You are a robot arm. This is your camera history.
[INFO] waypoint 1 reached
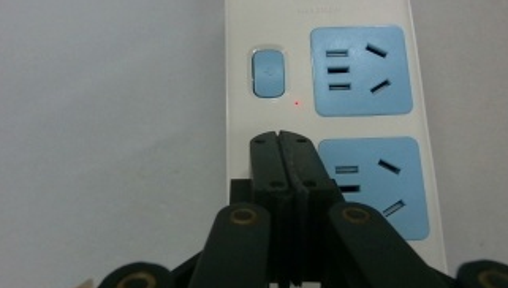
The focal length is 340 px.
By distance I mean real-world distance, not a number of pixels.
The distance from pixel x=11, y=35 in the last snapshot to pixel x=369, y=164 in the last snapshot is 0.175 meters.
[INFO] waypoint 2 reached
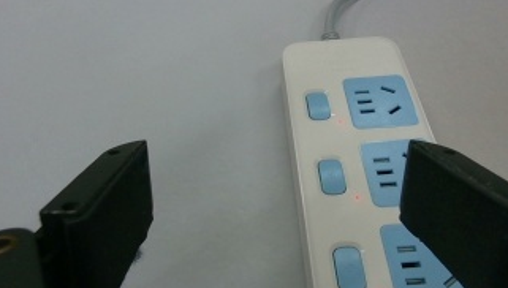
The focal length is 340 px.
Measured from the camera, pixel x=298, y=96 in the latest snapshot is 0.193 meters away.
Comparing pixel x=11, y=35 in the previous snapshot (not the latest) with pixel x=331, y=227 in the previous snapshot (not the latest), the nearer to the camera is pixel x=331, y=227 in the previous snapshot (not the latest).
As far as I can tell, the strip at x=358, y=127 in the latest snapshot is 0.181 meters from the camera.
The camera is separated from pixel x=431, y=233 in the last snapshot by 0.088 meters.
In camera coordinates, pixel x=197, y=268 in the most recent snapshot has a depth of 0.175 meters.
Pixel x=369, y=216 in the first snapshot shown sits 0.071 meters from the camera.
